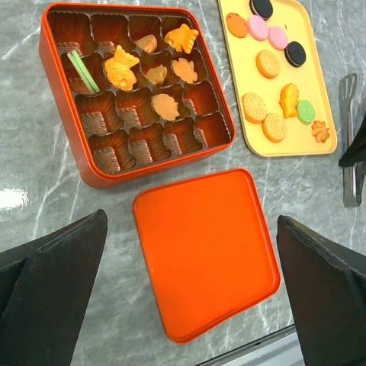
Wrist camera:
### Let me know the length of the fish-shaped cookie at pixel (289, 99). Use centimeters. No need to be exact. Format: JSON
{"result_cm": 6}

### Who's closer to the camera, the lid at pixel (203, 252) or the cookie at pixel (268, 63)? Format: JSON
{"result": "lid"}

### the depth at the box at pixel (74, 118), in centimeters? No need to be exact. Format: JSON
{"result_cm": 29}

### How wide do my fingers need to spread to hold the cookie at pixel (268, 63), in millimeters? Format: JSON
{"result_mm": 49}

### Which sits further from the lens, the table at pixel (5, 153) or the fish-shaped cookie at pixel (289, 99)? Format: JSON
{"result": "fish-shaped cookie"}

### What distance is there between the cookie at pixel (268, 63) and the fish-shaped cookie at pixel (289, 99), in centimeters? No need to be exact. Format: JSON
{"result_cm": 7}

